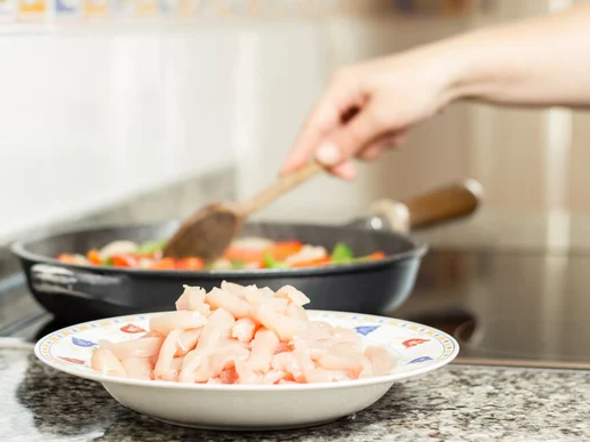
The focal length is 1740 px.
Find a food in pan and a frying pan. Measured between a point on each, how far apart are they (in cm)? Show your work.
Food in pan: at (226, 260), depth ≈ 127.5 cm
Frying pan: at (315, 283), depth ≈ 109.2 cm
Offset in the image plane ≈ 5.8 cm
Depth offset = 127.5 − 109.2 = 18.3 cm
Straight-line distance = √(offset in the image plane² + depth offset²) = √(5.8² + 18.3²) = 19.2 cm
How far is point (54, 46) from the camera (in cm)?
136.2
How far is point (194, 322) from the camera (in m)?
0.933
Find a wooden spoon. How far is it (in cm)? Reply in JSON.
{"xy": [228, 219], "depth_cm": 129.5}
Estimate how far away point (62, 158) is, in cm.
139.1
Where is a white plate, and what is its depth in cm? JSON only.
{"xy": [255, 396], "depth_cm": 88.2}
